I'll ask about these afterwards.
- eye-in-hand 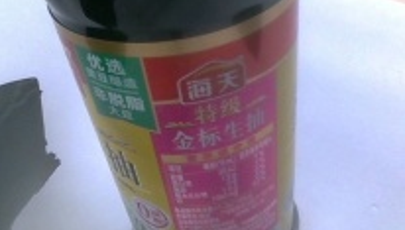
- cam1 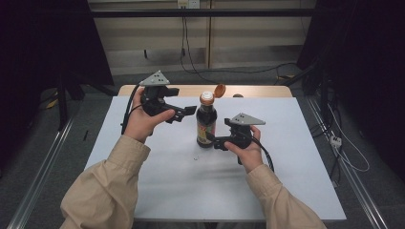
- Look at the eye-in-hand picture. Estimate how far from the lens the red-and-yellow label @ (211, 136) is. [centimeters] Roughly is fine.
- Around 10 centimetres
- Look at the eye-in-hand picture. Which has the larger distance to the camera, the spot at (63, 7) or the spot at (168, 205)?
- The spot at (168, 205)
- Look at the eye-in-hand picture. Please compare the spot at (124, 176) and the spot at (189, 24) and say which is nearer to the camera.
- The spot at (189, 24)
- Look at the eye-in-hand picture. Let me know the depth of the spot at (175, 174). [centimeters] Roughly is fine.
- Around 11 centimetres
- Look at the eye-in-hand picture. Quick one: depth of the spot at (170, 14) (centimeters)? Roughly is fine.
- Around 8 centimetres
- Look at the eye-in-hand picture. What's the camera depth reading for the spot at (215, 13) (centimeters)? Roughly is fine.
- Around 8 centimetres
